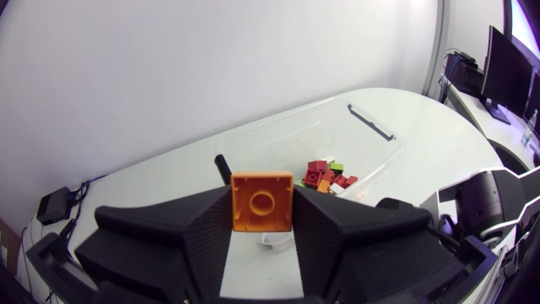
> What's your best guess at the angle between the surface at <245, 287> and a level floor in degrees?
0 degrees
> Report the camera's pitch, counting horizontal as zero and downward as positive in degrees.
45 degrees
